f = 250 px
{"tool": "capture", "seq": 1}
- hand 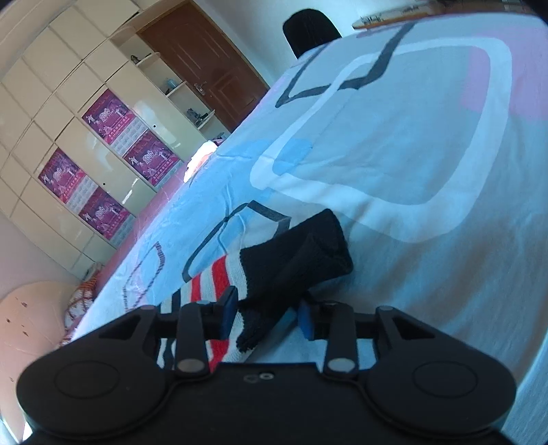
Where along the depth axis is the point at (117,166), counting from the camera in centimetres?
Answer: about 219 centimetres
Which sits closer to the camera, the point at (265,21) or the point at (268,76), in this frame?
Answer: the point at (265,21)
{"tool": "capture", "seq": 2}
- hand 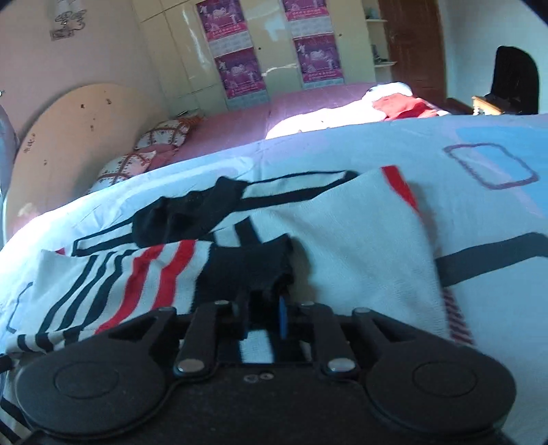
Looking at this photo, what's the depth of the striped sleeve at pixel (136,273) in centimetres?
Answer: about 22 centimetres
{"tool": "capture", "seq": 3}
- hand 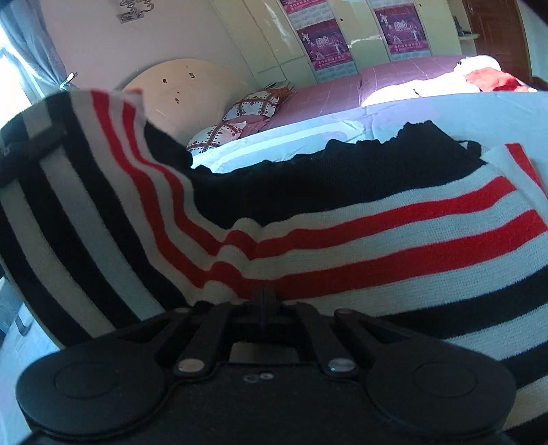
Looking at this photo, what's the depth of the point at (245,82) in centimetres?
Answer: about 212 centimetres
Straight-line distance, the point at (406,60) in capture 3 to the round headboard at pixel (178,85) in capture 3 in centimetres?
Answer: about 163 centimetres
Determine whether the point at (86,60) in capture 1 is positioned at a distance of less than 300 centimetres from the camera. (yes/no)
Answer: yes
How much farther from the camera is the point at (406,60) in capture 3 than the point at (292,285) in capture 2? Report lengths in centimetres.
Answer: 115 centimetres
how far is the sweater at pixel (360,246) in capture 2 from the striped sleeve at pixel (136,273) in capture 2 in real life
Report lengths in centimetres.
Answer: about 20 centimetres
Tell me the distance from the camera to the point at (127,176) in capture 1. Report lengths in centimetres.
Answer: about 228 centimetres
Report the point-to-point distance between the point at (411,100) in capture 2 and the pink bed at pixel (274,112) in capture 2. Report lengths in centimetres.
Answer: about 82 centimetres
